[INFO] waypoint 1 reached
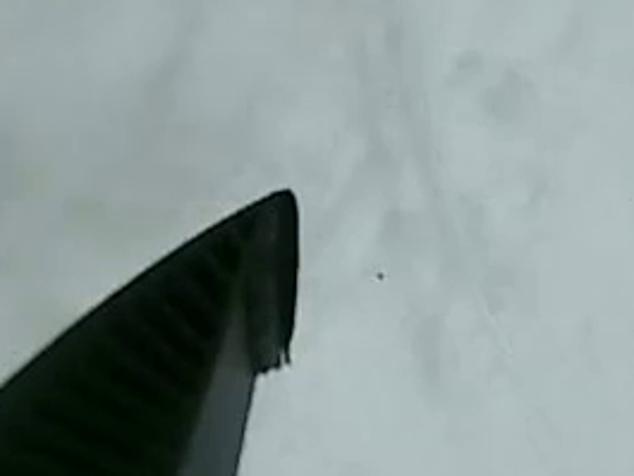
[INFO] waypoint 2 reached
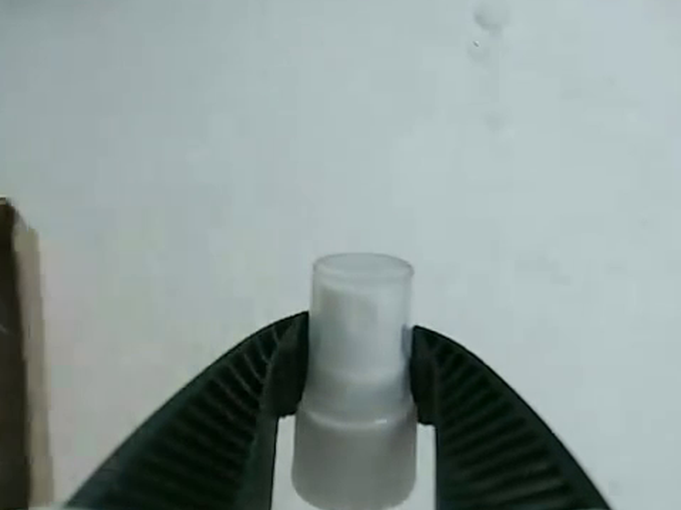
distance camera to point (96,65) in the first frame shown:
19 centimetres
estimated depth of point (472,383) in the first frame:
22 centimetres
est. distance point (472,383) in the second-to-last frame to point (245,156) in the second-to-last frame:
7 centimetres
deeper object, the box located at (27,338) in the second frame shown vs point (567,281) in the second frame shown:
point (567,281) in the second frame shown
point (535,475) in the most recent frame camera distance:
9 centimetres
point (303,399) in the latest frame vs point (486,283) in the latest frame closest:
point (303,399) in the latest frame
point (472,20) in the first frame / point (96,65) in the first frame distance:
7 centimetres
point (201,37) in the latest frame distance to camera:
45 centimetres
